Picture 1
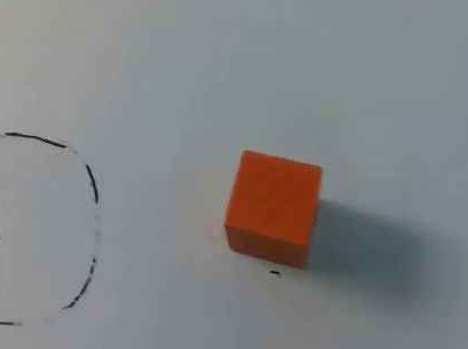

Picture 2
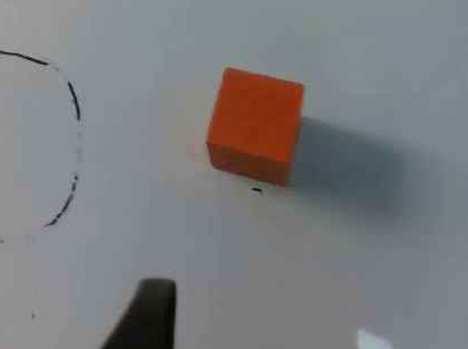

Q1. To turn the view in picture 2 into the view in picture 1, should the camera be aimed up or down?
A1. Up

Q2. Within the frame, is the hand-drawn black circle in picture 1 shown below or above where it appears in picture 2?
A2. Below

